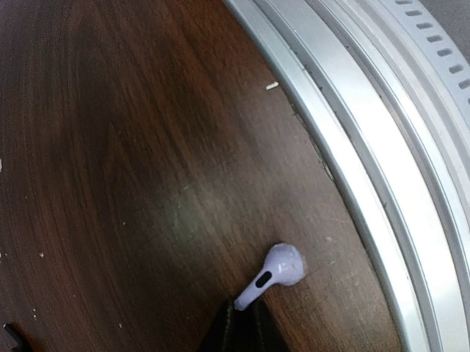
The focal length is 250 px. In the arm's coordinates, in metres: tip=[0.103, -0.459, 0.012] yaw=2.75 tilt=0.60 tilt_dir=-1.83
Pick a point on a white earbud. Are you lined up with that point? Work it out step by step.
White earbud: pixel (283, 268)
Spot straight below the gripper: (243, 311)
Gap right in the picture ≈ 0.015 m
Gap up in the picture ≈ 0.020 m
Picture right, in the arm's axes = (cos(yaw), sin(yaw)) = (cos(2.75), sin(2.75)) = (-0.924, 0.382)
Picture up, in the arm's axes = (-sin(yaw), cos(yaw)) = (-0.382, -0.924)
Move = gap right · picture right + gap up · picture up = 0.015 · (-0.924, 0.382) + 0.020 · (-0.382, -0.924) = (-0.022, -0.013) m
Target = tip + move = (0.103, -0.459) + (-0.022, -0.013) = (0.081, -0.472) m
Distance to move = √((-0.022)² + (-0.013)²) = 0.026 m
Lined up (within 0.02 m)? 0.026 ≥ 0.02, so no
